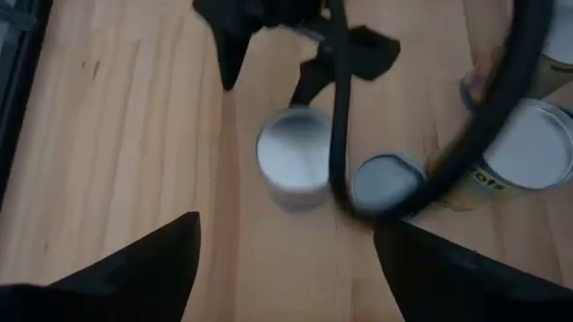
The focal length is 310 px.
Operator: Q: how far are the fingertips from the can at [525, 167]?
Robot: Roughly 20.1 centimeters.
